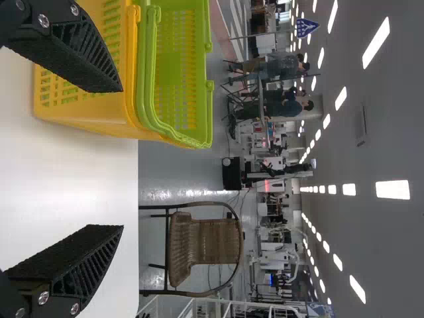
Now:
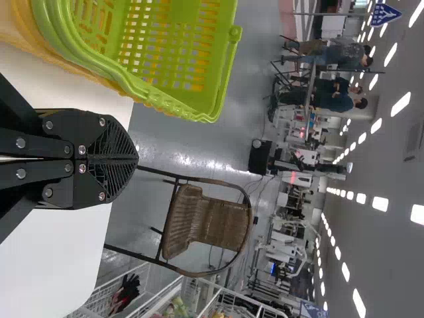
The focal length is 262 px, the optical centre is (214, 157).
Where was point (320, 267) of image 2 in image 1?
[314, 265]
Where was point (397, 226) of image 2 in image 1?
[369, 206]
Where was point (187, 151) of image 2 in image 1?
[165, 184]
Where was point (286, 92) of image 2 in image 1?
[240, 109]
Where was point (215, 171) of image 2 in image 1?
[195, 197]
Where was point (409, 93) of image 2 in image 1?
[344, 87]
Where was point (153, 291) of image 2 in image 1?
out of view
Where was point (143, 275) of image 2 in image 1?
[153, 313]
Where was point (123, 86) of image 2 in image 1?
[171, 136]
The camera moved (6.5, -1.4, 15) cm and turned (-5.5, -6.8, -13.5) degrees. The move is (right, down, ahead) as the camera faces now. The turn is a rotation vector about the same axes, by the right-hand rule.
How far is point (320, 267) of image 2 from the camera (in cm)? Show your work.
In image 1: (314, 265)
Lens distortion: small
Without the rotation = (314, 265) rotated by (5.5, 6.8, 13.5) degrees = (320, 265)
Disparity in y = 265 - 267 = -2 px, too small to triangulate
Estimated depth ~ 938.2 cm
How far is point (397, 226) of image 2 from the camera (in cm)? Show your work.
In image 1: (369, 206)
Lens distortion: small
Without the rotation = (369, 206) rotated by (5.5, 6.8, 13.5) degrees = (396, 224)
Disparity in y = 224 - 226 = -2 px, too small to triangulate
Estimated depth ~ 462.2 cm
